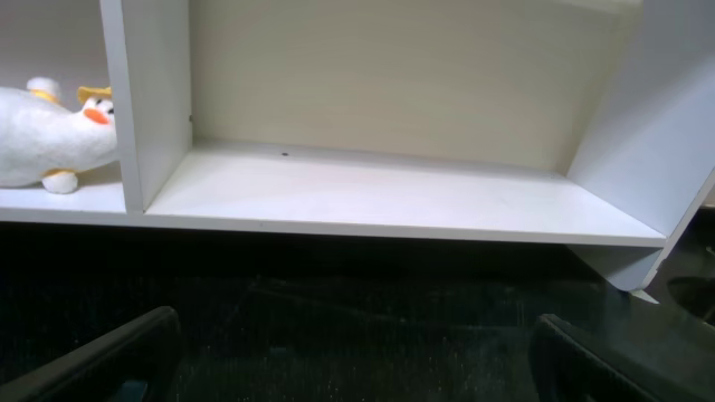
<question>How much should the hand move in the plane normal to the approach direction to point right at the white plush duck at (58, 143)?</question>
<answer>0.245 m left; 0.022 m down</answer>
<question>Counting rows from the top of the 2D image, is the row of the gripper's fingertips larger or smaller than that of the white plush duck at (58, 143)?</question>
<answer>larger</answer>
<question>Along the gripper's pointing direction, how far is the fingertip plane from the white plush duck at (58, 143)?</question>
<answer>0.205 m</answer>
